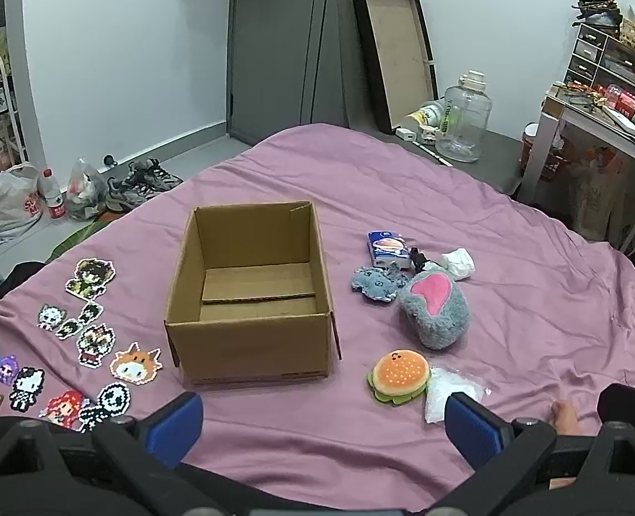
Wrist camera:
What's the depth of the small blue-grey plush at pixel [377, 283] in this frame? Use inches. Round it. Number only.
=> 20
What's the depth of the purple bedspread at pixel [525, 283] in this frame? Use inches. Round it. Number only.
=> 22
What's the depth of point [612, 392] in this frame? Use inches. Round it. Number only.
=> 5
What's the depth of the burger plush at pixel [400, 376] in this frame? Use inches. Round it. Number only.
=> 15
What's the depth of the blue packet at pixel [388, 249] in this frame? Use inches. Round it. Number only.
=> 22
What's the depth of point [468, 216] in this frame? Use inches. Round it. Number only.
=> 27
